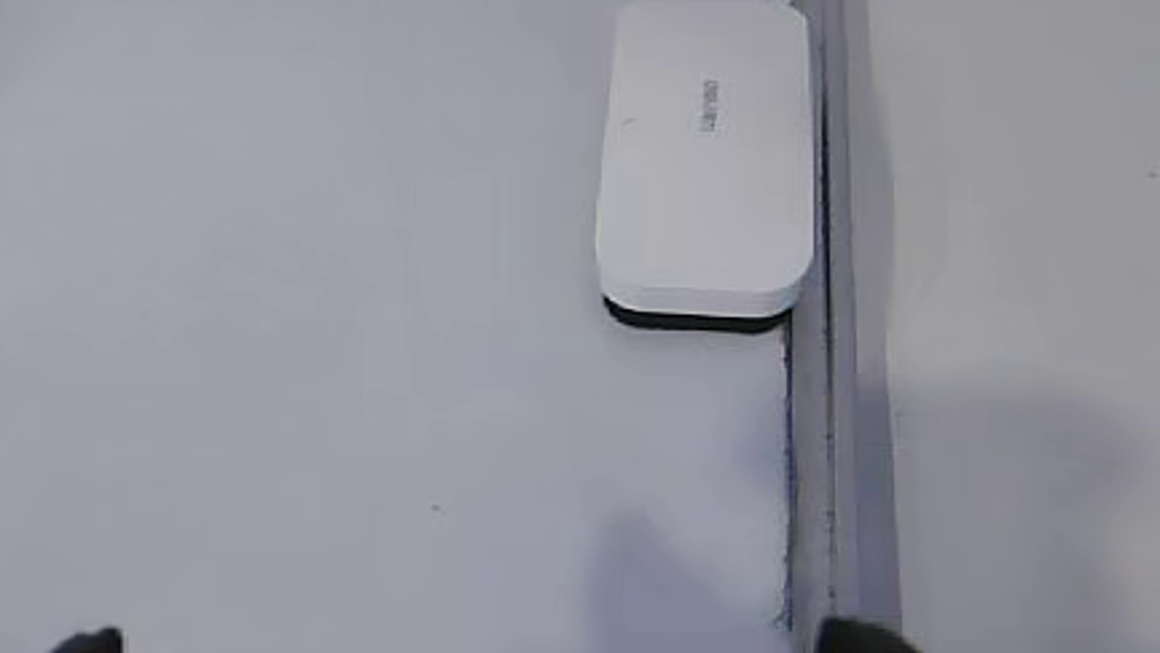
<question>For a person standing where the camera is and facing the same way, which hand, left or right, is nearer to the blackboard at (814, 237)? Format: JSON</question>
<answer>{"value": "right"}</answer>
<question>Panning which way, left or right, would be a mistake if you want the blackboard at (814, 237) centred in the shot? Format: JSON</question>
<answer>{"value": "left"}</answer>
